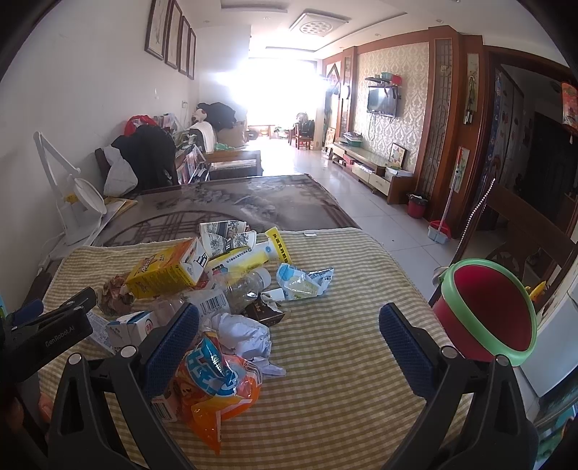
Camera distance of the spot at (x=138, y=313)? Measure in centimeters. 16.8 centimeters
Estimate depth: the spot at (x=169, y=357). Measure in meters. 0.072 meters
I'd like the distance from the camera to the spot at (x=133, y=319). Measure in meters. 0.155 meters
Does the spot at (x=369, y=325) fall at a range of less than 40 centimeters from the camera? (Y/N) Y
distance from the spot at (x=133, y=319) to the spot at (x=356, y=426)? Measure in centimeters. 24.9 centimeters
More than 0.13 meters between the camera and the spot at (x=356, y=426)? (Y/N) Y
